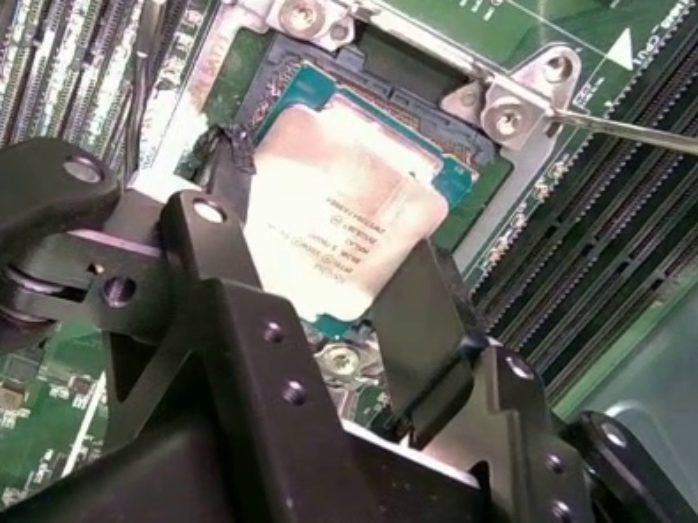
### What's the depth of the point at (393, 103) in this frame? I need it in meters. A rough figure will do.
Estimated at 0.14 m.

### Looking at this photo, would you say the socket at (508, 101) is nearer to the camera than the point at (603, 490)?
No

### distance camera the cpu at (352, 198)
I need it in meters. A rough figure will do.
Maybe 0.15 m.

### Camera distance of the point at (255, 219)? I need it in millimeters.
147 mm or so.

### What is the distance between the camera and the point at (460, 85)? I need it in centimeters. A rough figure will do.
15 cm.

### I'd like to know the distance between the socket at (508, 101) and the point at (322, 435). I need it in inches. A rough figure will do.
Roughly 4 in.

